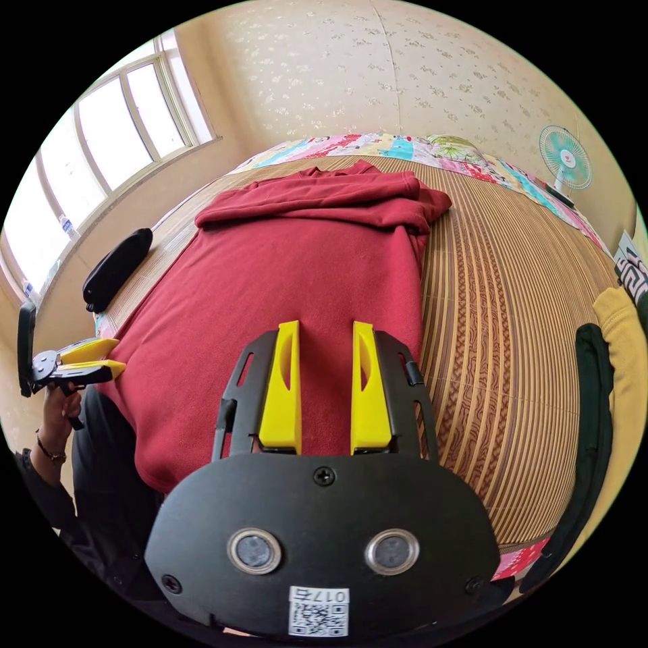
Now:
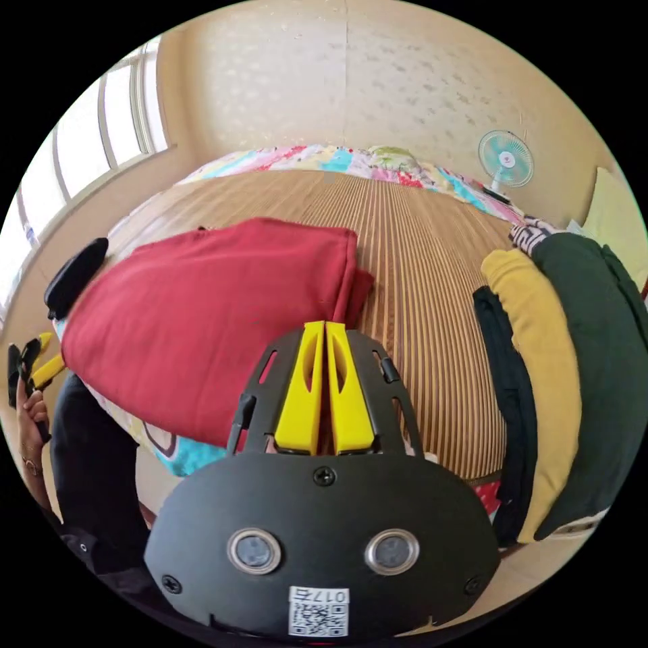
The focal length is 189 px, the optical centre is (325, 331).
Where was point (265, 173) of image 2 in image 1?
[322, 159]
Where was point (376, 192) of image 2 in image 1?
[454, 184]
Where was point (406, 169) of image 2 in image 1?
[472, 160]
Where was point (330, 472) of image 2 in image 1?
on the gripper
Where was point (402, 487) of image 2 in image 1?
on the gripper
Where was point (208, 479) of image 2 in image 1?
on the gripper
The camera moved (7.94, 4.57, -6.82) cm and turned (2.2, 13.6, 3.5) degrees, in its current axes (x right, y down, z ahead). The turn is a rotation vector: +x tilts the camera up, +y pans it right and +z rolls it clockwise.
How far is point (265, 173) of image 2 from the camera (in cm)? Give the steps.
Match in image 1: (322, 159)
Lens distortion: too large to triangulate
Depth ≈ 68.0 cm
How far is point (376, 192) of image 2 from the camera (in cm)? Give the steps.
Match in image 1: (454, 184)
Lens distortion: too large to triangulate
Depth ≈ 55.5 cm
